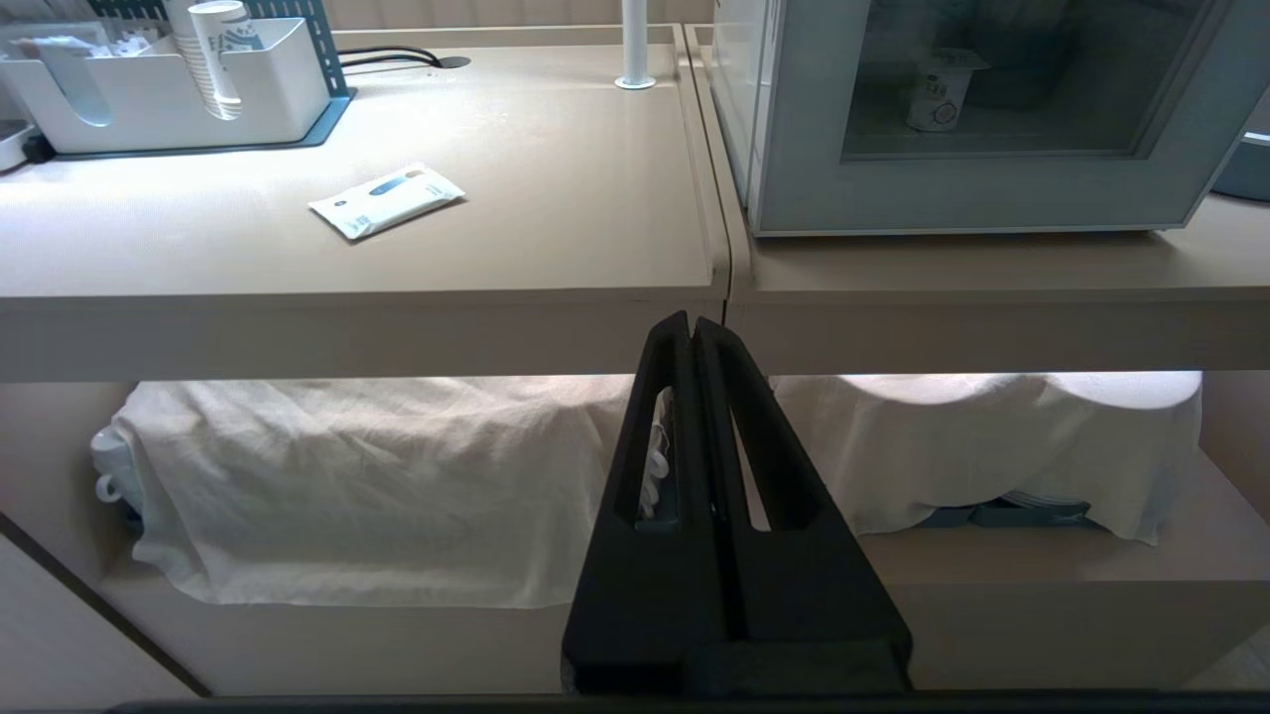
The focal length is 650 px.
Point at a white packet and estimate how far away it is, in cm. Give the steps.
Location: (412, 191)
Opposite edges: (330, 222), (445, 178)
Apparent size = √((445 − 330)² + (222 − 178)²) = 123 px
Actual size ≈ 11.9 cm
Depth = focal length × actual size / apparent size = 650 × 11.9 / 123 = 62.9 cm
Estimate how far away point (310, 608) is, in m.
0.881
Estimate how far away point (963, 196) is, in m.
0.537
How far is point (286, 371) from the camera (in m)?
0.584
